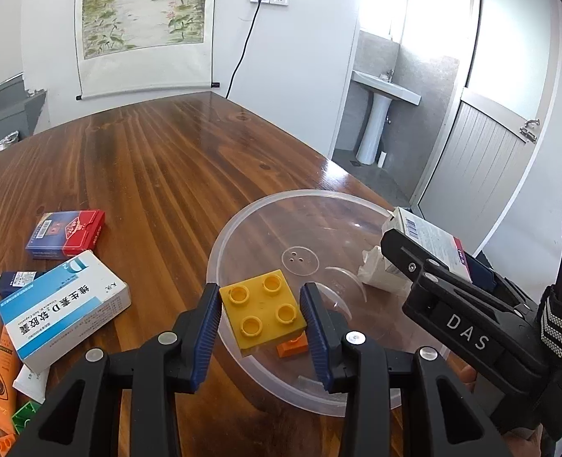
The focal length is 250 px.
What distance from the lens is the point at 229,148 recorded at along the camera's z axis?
1.286ft

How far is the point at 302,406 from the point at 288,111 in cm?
123.2

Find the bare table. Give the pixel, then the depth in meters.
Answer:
(164, 164), 0.335 meters

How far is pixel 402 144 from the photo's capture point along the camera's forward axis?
184.3 cm

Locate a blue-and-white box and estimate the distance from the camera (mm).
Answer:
(64, 305), 126 mm

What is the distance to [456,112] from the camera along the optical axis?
3.769ft

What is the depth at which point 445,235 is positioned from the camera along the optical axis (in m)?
0.171

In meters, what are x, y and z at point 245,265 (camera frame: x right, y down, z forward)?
(-0.031, 0.033, 0.222)

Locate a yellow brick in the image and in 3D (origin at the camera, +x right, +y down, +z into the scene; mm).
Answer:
(263,312), at (-7, 36, 104)

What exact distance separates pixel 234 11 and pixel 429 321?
122.0 cm

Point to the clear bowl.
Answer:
(221, 238)

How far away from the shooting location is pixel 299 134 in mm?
1246

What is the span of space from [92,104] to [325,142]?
1.283 m

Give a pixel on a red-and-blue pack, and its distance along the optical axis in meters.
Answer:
(65, 235), 0.187 meters

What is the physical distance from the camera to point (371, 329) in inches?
7.74

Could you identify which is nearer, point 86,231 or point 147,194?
point 86,231

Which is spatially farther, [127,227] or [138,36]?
[138,36]

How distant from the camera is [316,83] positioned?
3.504 ft

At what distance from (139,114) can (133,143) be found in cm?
18.0

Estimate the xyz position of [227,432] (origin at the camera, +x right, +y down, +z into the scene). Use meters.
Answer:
(-0.032, 0.135, 0.123)

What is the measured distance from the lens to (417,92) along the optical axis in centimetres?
153.6

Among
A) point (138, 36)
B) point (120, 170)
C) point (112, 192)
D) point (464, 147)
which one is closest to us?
point (112, 192)
